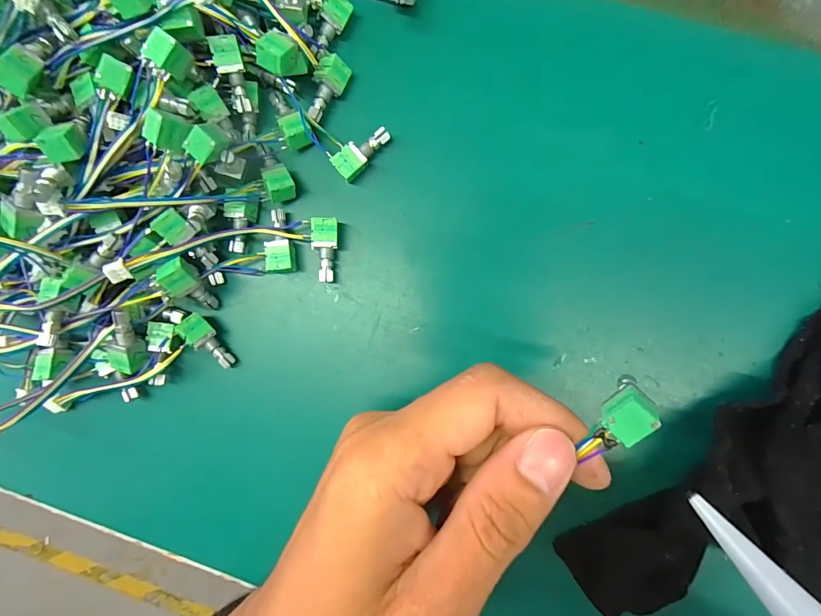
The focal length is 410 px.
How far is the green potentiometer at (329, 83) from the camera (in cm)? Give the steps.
Opposite edges: (340, 57), (311, 119)
Actual size: about 3.1 cm
Apparent size = sqrt((340 - 311)^2 + (119 - 57)^2) = 68 px
Distance = focal length * actual size / apparent size = 410 * 3.1 / 68 = 18.7 cm
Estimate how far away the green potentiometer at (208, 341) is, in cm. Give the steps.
Opposite edges: (186, 316), (232, 367)
Actual size: about 3.2 cm
Apparent size = sqrt((232 - 186)^2 + (367 - 316)^2) = 69 px
Distance = focal length * actual size / apparent size = 410 * 3.2 / 69 = 19.0 cm
